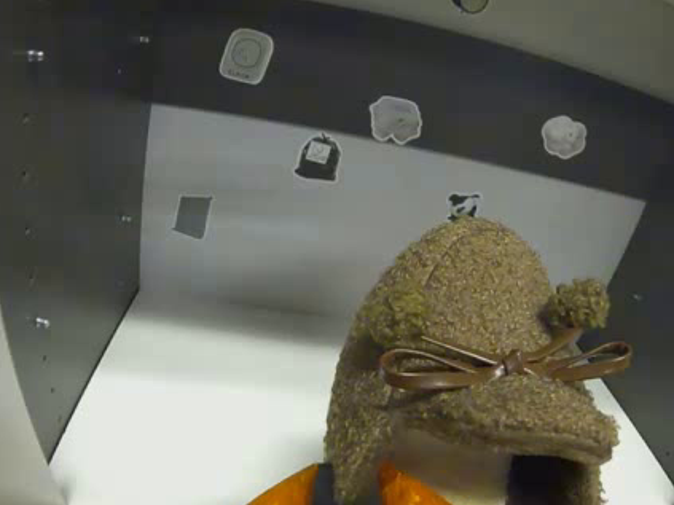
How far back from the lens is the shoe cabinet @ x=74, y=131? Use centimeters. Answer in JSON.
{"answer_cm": 25.6}
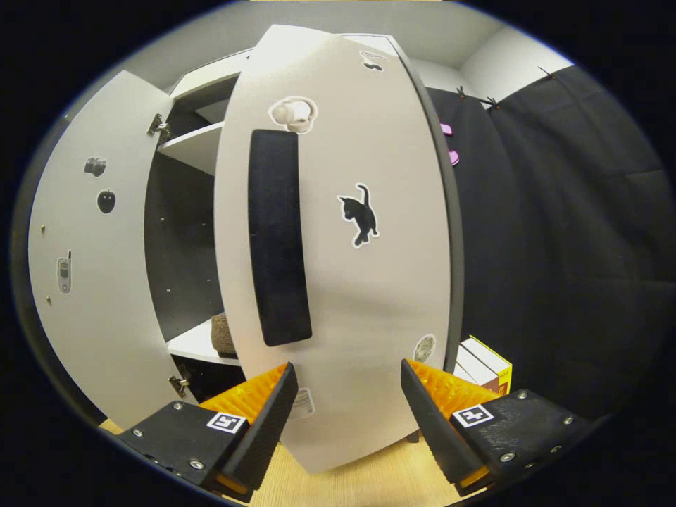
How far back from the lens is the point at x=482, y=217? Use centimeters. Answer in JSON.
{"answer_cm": 73.4}
